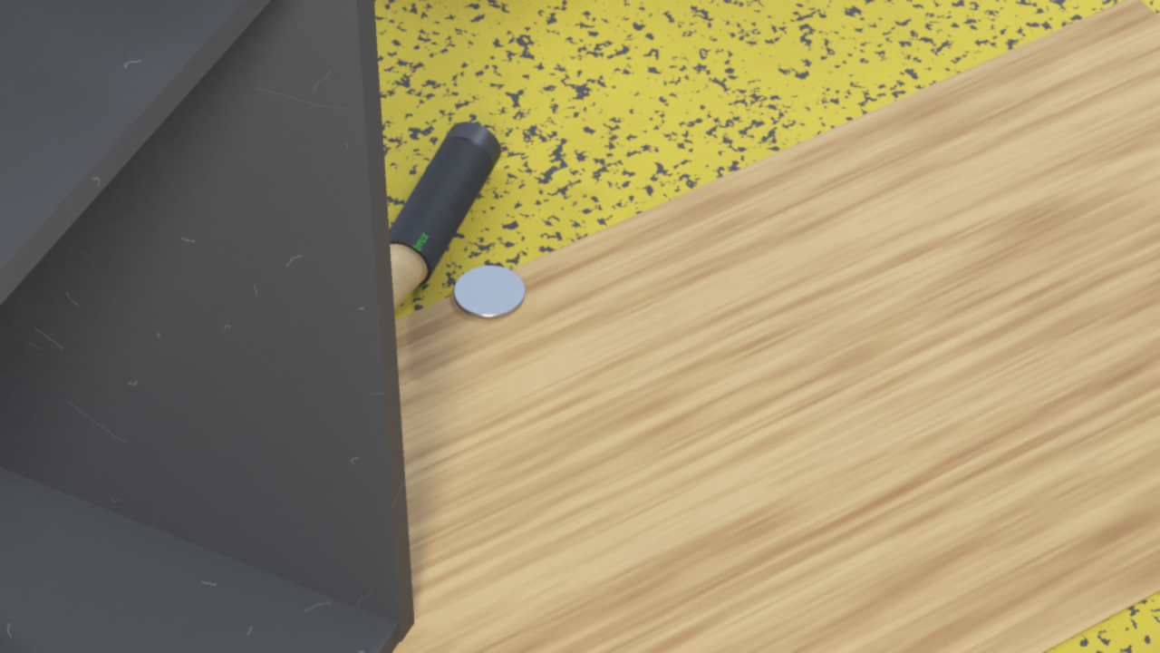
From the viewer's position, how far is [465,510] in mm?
903

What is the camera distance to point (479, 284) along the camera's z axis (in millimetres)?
965

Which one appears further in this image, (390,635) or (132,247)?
(390,635)

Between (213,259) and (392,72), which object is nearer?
(213,259)

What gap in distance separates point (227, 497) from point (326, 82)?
0.558ft

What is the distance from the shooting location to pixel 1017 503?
904 millimetres

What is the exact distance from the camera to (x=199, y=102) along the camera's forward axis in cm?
75.8

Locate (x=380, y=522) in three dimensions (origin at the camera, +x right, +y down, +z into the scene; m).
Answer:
(-0.053, 0.052, 0.837)

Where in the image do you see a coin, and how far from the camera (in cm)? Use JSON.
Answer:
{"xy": [489, 292], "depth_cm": 96.3}

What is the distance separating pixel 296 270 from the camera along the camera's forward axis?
0.78 metres

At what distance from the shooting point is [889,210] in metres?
0.99

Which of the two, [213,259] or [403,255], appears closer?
[213,259]

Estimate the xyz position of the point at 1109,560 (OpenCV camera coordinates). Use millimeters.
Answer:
(148, 65, 889)

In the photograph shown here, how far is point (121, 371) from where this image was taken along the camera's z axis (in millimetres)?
846

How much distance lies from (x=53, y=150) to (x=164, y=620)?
0.870 ft

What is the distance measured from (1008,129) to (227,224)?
0.33m

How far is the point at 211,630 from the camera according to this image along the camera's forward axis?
86.3 centimetres

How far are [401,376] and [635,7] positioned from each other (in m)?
0.19
